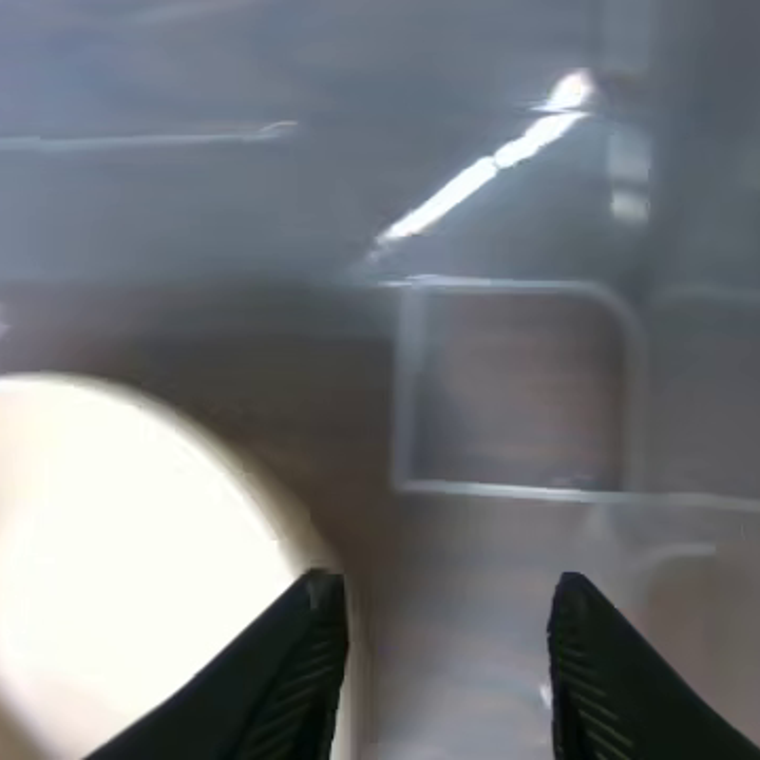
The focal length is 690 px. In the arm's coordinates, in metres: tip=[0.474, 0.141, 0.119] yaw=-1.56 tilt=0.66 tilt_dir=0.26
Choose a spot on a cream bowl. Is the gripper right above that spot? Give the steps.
Cream bowl: pixel (3, 549)
Where the gripper would land: (515, 571)
Offset right in the image ≈ -0.168 m
Offset up in the image ≈ 0.005 m
Image right, in the arm's axes = (cos(yaw), sin(yaw)) = (cos(-1.56), sin(-1.56)) = (0.011, -1.000)
Image up, in the arm's axes = (-sin(yaw), cos(yaw)) = (1.000, 0.011)
Move = offset right × image right + offset up × image up = -0.168 × (0.011, -1.000) + 0.005 × (1.000, 0.011) = (0.003, 0.168) m
New position = tip + move = (0.474, 0.141) + (0.003, 0.168) = (0.477, 0.309) m
Length of the move = √(0.003² + 0.168²) = 0.168 m
Lined up (within 0.02 m)? 0.168 ≥ 0.02, so no
